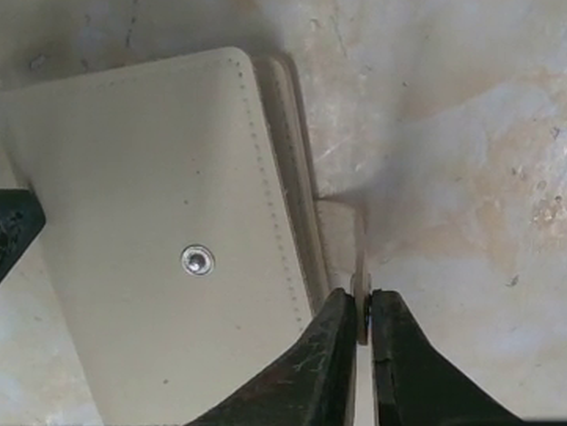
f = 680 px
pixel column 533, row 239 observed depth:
18 centimetres.
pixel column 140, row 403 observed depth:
21 centimetres.
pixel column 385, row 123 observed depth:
18 centimetres.
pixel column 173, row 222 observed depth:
18 centimetres.
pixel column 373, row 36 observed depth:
17 centimetres.
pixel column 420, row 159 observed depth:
18 centimetres.
